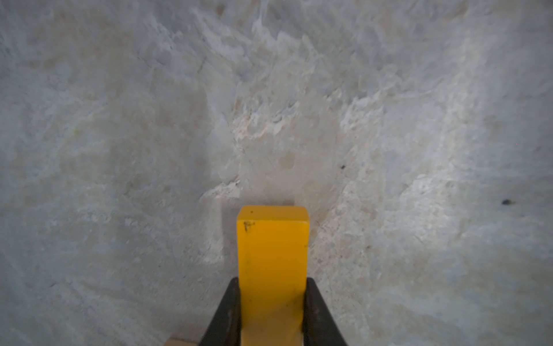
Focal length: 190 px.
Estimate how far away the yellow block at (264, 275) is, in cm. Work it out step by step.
Actual size ≈ 2.9 cm
Opposite edges: (238, 275), (306, 275)
Size in pixels = 306 - 238 = 68 px
Distance from the camera = focal length × actual size / size in pixels = 190 × 2.9 / 68 = 8.1 cm
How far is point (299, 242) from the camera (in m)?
0.08
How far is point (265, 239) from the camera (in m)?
0.08
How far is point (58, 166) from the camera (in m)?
0.12
